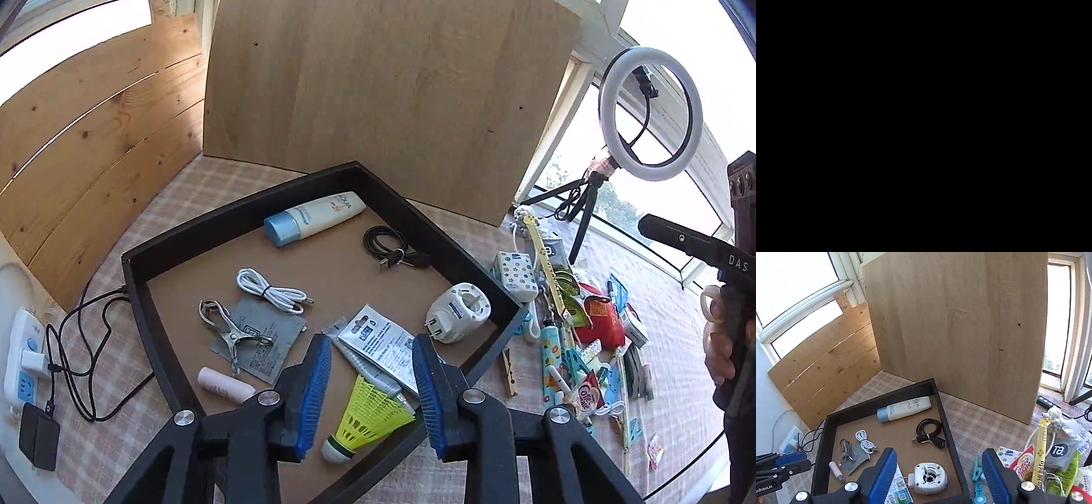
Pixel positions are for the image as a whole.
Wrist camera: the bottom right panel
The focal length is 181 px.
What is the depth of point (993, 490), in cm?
8.7
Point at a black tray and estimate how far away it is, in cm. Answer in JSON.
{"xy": [952, 443], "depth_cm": 32.7}
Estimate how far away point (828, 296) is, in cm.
47.9
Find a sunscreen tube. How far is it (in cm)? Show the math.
Location: (904, 409)
Endpoints: (877, 416), (930, 401)
Span in the image = √((930 − 877)² + (416 − 401)²) = 55 px
True span ≈ 14.4 cm
Distance from the camera = focal length × true span ÷ span in the image = 181 × 14.4 ÷ 55 = 47.4 cm
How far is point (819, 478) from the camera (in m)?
0.345
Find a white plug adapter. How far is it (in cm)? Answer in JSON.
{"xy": [931, 478], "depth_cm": 29.7}
